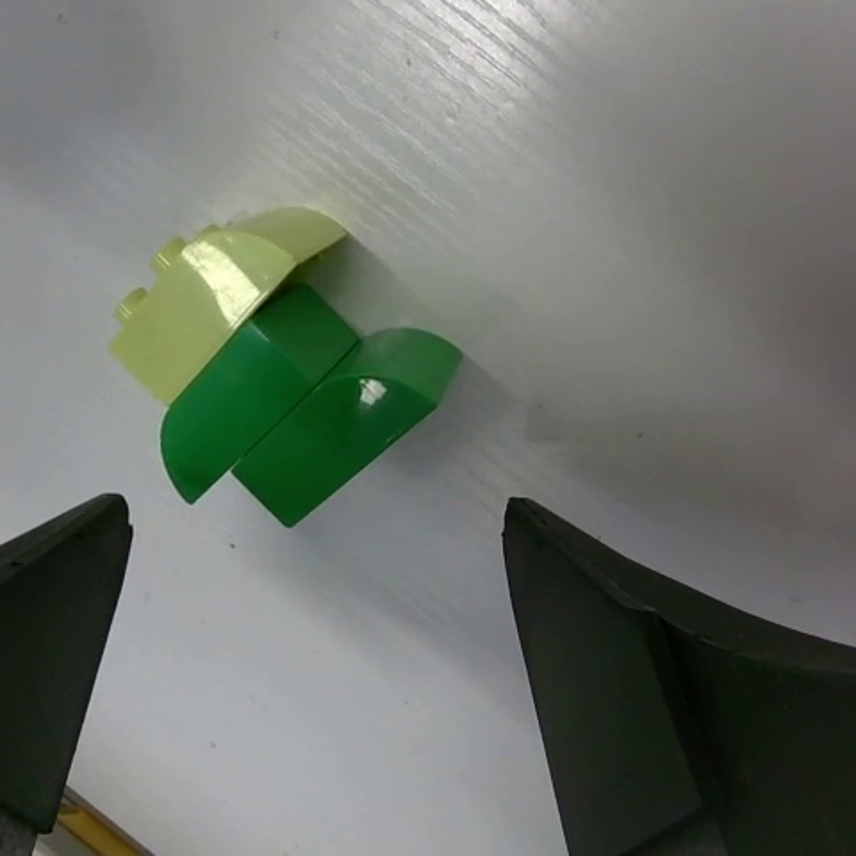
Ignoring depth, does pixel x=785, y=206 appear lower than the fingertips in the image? No.
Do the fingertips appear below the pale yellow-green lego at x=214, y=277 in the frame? Yes.
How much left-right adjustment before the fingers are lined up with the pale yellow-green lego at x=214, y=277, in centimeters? It comes to 1.9 centimeters left.
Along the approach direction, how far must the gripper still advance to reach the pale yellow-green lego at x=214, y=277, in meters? 0.029 meters ahead.
